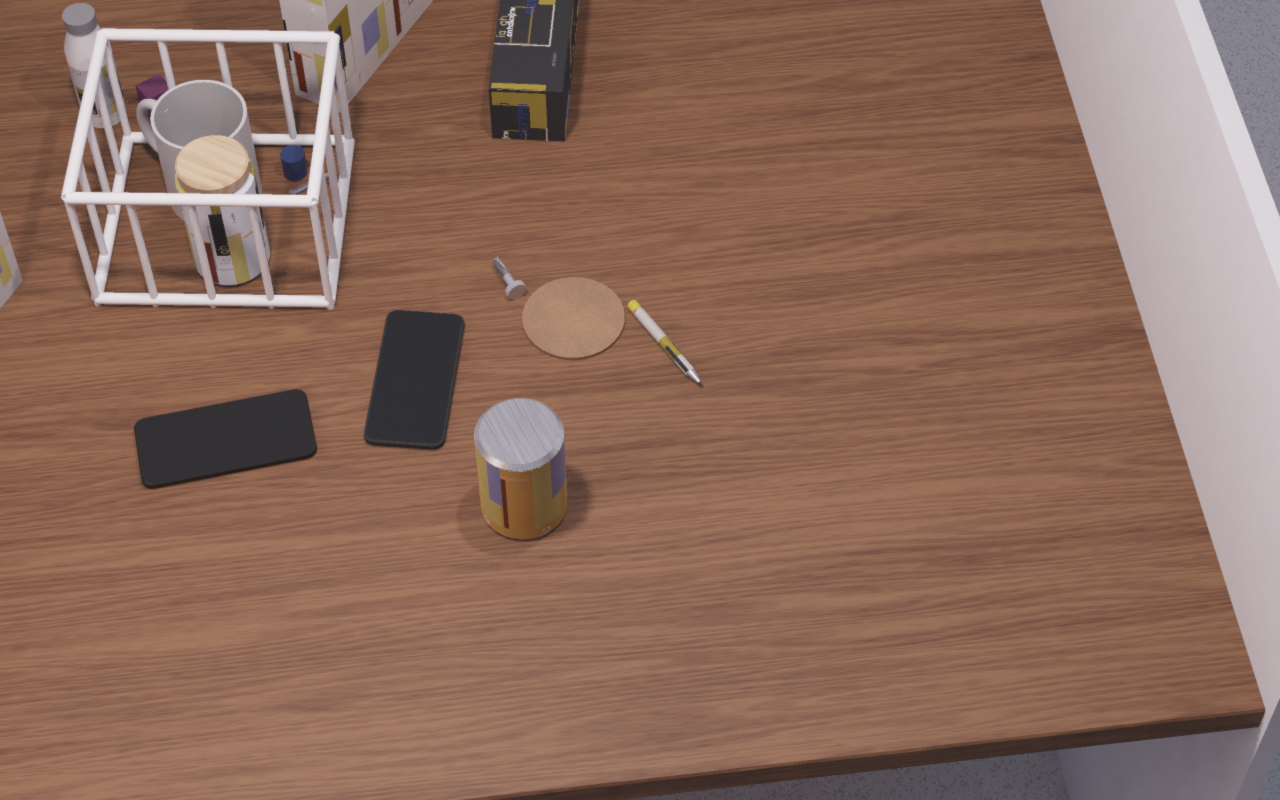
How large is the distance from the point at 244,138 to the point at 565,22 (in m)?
0.336

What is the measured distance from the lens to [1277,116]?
3.241 meters

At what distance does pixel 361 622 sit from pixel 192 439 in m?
0.241

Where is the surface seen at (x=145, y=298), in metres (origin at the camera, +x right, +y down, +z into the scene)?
(-0.449, -0.092, 2.170)

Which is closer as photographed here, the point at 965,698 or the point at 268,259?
the point at 965,698

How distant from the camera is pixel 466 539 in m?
2.029

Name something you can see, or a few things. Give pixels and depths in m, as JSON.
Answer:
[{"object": "can", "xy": [521, 468], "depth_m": 1.942}, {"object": "cylinder", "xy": [293, 162], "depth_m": 2.248}]

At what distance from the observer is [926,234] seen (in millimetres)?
2229

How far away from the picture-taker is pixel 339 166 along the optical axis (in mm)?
2242

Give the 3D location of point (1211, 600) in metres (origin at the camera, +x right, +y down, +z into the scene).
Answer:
(0.477, 0.167, 1.993)

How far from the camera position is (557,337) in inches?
84.75

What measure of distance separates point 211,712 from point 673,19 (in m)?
0.874

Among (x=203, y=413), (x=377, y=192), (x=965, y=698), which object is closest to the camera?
(x=965, y=698)

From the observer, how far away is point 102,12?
2.403 meters

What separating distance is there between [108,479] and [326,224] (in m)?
0.302

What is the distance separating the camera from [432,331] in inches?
84.70

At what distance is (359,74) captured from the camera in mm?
2324
